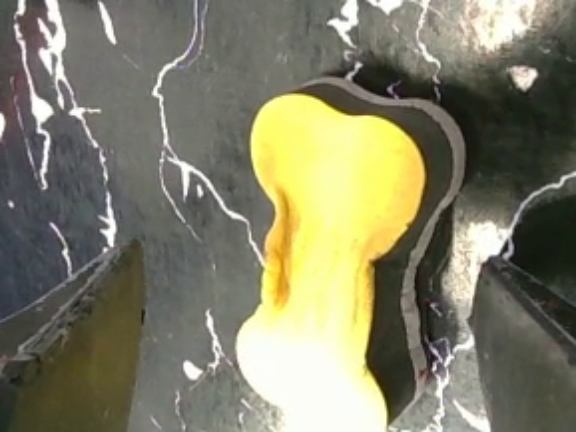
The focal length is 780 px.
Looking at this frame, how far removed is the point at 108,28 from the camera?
0.188 meters

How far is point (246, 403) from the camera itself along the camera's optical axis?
0.686 ft

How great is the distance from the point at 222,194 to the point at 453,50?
7.0cm

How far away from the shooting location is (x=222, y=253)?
0.194 m

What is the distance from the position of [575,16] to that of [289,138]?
0.174 feet

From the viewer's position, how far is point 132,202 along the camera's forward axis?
20.6 cm

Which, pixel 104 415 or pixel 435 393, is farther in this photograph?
pixel 435 393

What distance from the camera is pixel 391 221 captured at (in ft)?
0.449

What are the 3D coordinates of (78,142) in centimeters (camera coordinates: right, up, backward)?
(-5.6, 2.0, -21.0)

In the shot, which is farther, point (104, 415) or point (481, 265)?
point (481, 265)

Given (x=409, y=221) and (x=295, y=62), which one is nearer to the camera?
(x=409, y=221)

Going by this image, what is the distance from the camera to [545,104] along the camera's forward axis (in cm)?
13.4

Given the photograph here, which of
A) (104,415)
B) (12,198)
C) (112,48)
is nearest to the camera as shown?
(104,415)

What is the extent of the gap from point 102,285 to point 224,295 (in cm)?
8.0

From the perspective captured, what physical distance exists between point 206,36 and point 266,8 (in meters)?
0.018

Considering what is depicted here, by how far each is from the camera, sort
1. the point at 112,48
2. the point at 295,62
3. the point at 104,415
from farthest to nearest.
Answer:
the point at 112,48 → the point at 295,62 → the point at 104,415

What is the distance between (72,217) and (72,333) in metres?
0.126

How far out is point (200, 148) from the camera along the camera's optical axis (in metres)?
0.185

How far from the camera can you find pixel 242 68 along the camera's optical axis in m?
0.169

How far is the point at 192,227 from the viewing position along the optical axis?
0.197 metres

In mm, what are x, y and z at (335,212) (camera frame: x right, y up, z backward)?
(9, 1, -141)

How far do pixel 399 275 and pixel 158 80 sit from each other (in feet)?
0.254

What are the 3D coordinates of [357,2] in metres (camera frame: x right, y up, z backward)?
(0.013, 0.041, -0.148)
